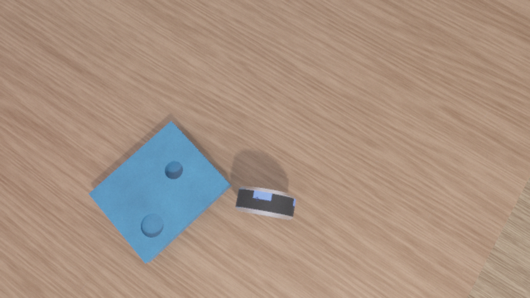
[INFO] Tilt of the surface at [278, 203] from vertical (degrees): 63
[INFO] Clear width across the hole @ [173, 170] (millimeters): 29
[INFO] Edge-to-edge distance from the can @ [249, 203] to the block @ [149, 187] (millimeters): 22
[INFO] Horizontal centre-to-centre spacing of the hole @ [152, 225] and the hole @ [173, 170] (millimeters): 89
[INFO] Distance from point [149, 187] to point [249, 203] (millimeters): 173
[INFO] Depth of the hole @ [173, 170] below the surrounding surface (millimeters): 16
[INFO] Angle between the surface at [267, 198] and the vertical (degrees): 87
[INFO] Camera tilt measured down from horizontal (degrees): 78
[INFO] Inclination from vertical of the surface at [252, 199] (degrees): 68
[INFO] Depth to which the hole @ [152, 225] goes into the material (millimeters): 7
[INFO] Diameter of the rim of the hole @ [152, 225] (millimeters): 36
